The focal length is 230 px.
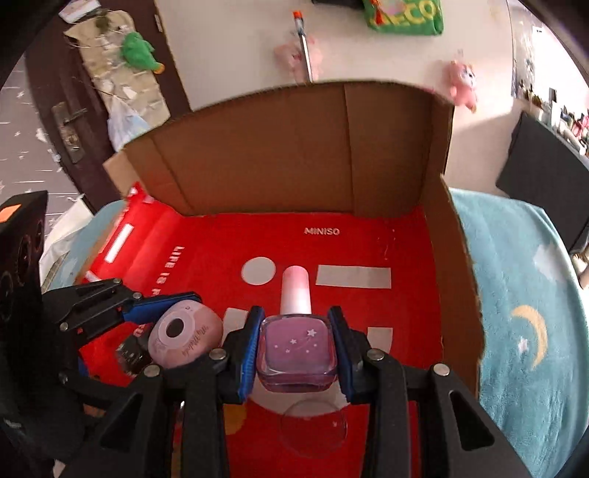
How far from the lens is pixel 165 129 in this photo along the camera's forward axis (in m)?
0.182

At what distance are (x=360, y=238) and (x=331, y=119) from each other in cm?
11.3

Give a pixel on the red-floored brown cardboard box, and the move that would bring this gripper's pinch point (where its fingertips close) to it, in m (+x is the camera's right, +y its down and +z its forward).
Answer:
[387, 239], offset (0.087, -0.052, 0.073)

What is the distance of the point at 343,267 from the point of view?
0.643ft

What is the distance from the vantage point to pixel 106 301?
4.31 inches

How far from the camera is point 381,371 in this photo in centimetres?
6.7

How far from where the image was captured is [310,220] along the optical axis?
0.770ft

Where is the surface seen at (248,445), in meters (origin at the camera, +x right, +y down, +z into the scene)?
(-0.033, 0.135, 0.115)

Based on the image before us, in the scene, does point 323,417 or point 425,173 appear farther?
point 425,173

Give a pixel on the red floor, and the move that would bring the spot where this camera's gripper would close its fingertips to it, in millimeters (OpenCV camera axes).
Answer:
[405,243], offset (101, -48, 62)

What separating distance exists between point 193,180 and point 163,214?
0.255ft

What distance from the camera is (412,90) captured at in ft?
0.367

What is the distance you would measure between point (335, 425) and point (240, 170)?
0.238 m

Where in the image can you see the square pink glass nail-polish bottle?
[297,353]

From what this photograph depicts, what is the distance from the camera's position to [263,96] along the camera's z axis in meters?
0.146

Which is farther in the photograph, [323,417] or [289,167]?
[289,167]

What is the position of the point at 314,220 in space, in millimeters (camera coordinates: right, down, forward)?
(20, -37, 234)

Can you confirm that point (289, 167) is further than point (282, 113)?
Yes

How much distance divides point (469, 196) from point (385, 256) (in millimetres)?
170

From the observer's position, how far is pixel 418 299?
0.500ft
